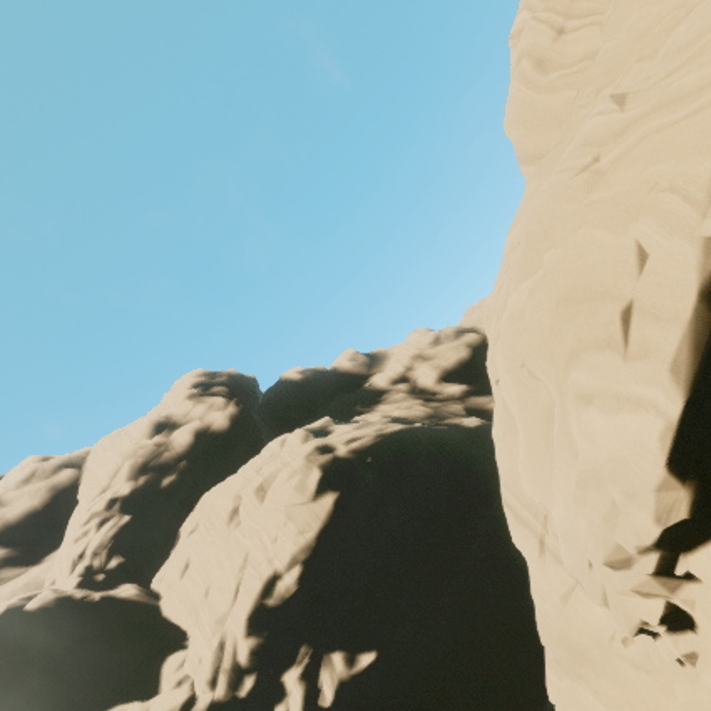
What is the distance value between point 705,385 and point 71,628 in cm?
6292

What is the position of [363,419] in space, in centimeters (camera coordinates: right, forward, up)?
(114, 6659, -816)

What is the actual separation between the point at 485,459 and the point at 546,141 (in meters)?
43.0

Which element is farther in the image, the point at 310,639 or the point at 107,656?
the point at 107,656

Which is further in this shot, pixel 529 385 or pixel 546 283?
pixel 529 385

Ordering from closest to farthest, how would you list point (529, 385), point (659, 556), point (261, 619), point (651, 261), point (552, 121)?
point (651, 261), point (659, 556), point (529, 385), point (552, 121), point (261, 619)

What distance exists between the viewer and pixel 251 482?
56.4 meters

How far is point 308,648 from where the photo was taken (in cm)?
4363

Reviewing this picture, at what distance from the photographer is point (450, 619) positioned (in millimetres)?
46680

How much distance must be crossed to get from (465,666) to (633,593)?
3591 cm

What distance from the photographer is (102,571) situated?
58.8 metres

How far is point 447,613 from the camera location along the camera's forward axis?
47632 mm

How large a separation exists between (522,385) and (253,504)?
138 ft

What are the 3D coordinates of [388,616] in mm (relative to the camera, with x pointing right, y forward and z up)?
(2916, 44607, -22463)

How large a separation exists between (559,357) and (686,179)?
15.4 feet

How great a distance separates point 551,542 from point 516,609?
32.7 m

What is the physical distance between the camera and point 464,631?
1789 inches

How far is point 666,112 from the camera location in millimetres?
12096

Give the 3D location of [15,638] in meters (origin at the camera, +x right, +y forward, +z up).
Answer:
(-33.31, 52.35, -27.96)

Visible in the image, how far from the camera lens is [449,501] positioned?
177 feet

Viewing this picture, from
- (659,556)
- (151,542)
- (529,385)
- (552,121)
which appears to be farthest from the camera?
(151,542)

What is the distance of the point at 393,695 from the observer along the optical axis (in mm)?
41541

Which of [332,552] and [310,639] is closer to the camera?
[310,639]
